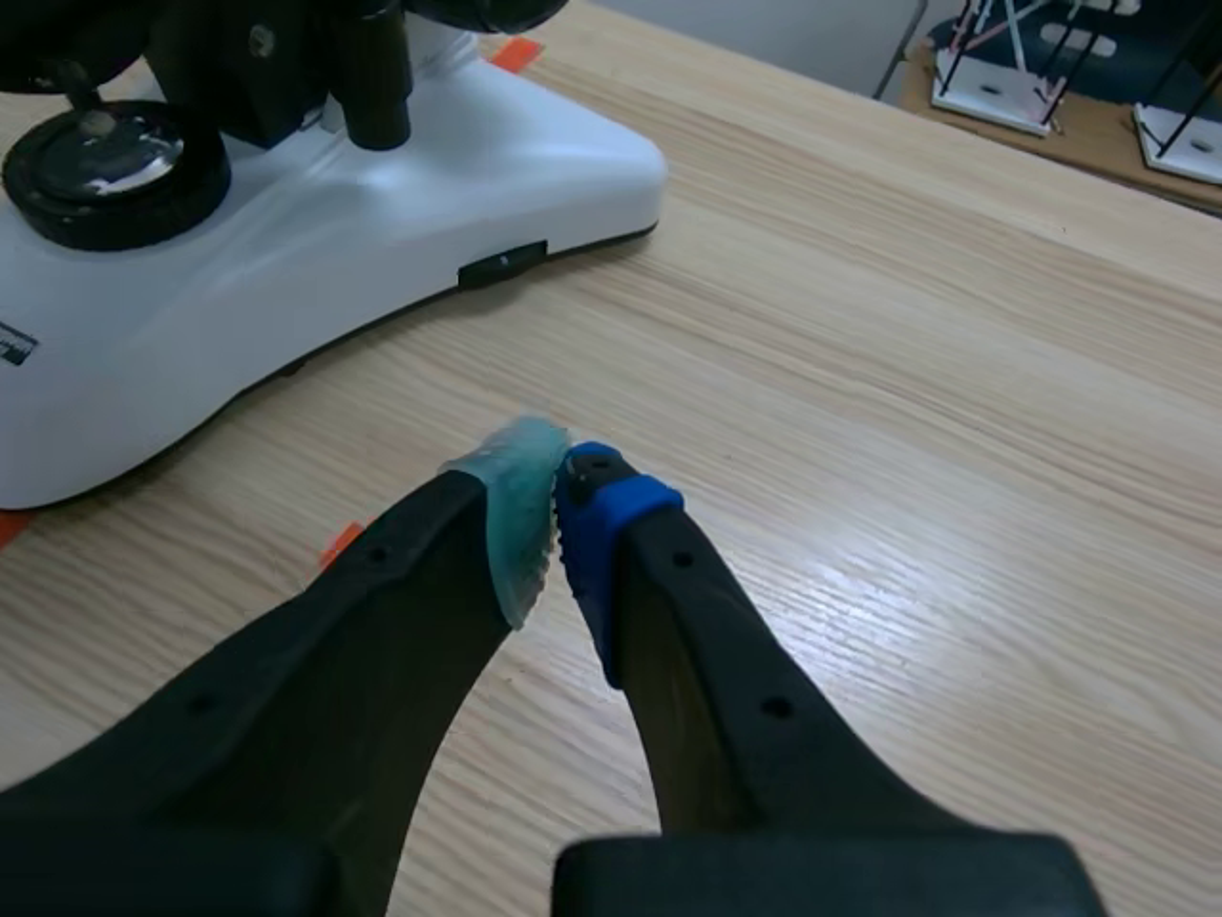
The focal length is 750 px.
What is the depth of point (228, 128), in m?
0.267
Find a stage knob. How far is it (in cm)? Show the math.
Position in the image: (379, 85)
Endpoints: (332, 82), (410, 77)
Apparent size = √((410 − 332)² + (82 − 77)²) = 78 px
Actual size ≈ 2.5 cm
Distance from the camera = focal length × actual size / apparent size = 750 × 2.5 / 78 = 24.0 cm
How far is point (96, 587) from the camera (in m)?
0.248
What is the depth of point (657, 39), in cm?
46.7
